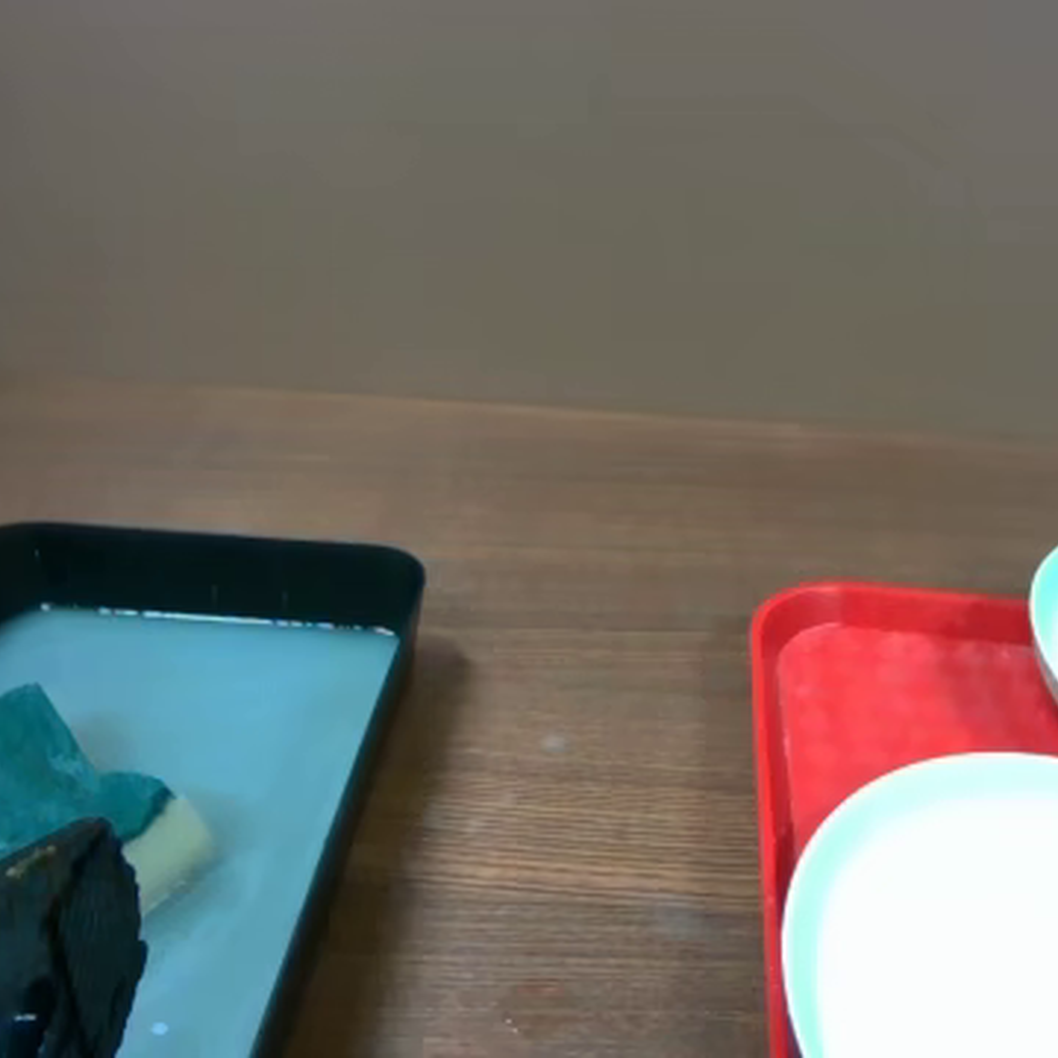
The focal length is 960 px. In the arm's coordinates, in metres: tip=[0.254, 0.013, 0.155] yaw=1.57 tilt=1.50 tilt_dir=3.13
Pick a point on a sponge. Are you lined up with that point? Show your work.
Sponge: at (27, 777)
Where the gripper would land if lowered vertically: below the image
Offset right in the image ≈ -0.165 m
Offset up in the image ≈ 0.143 m
Image right, in the arm's axes = (cos(yaw), sin(yaw)) = (cos(1.57), sin(1.57)) = (0.001, 1.000)
Image up, in the arm's axes = (-sin(yaw), cos(yaw)) = (-1.000, 0.001)
Move = offset right · image right + offset up · image up = -0.165 · (0.001, 1.000) + 0.143 · (-1.000, 0.001) = (-0.143, -0.165) m
New position = tip + move = (0.254, 0.013) + (-0.143, -0.165) = (0.111, -0.152) m
Distance to move = √((-0.143)² + (-0.165)²) = 0.218 m
Lined up (within 0.02 m)? 0.218 ≥ 0.02, so no
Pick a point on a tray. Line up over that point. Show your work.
Tray: at (794, 706)
Where the gripper would land if lowered vertically: below the image
Offset right in the image ≈ 0.084 m
Offset up in the image ≈ 0.223 m
Image right, in the arm's axes = (cos(yaw), sin(yaw)) = (cos(1.57), sin(1.57)) = (0.001, 1.000)
Image up, in the arm's axes = (-sin(yaw), cos(yaw)) = (-1.000, 0.001)
Move = offset right · image right + offset up · image up = 0.084 · (0.001, 1.000) + 0.223 · (-1.000, 0.001) = (-0.223, 0.084) m
New position = tip + move = (0.254, 0.013) + (-0.223, 0.084) = (0.031, 0.097) m
Distance to move = √((-0.223)² + 0.084²) = 0.238 m
Already lined up (within 0.02 m)? 0.238 ≥ 0.02, so no
